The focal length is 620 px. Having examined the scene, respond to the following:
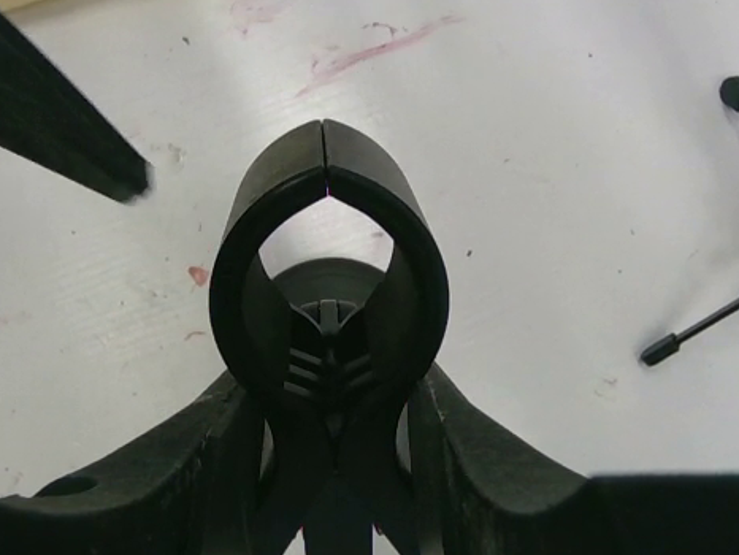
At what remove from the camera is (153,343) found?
357 millimetres

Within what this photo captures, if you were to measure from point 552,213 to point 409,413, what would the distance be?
271mm

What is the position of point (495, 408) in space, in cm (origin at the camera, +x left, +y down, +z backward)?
(-7.2, 7.5, -35.6)

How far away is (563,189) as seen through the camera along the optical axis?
37.4 centimetres

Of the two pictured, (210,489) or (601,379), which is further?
(601,379)

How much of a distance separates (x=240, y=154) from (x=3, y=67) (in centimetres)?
30.9

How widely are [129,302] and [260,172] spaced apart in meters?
0.274

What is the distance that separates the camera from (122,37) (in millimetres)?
382

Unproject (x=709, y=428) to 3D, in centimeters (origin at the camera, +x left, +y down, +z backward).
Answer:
(-19.6, 8.7, -35.6)

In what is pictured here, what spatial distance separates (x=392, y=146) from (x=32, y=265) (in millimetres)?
224

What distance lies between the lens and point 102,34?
1.252 feet

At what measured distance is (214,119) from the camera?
1.232 ft

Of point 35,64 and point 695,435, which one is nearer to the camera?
point 35,64

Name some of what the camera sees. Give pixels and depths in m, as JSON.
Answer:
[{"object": "white table", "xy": [535, 108], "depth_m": 0.380}, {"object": "clip", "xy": [329, 159], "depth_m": 0.106}]

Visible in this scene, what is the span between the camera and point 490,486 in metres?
0.072

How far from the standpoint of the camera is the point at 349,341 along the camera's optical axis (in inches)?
5.44

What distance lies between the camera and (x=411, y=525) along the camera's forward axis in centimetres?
13.4

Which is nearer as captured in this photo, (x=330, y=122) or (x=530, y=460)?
(x=530, y=460)
